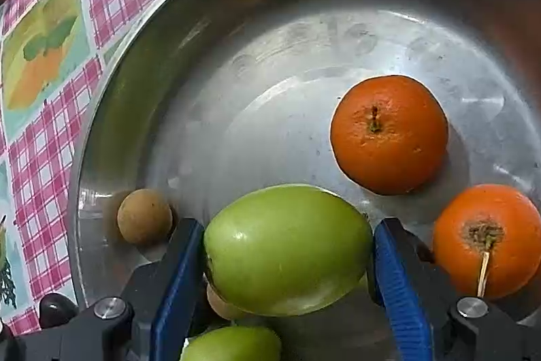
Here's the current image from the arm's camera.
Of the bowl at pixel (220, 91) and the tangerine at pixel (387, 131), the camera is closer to the tangerine.
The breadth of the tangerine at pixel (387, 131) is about 3.8 cm.
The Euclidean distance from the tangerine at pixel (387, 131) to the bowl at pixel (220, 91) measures 9.4 cm.
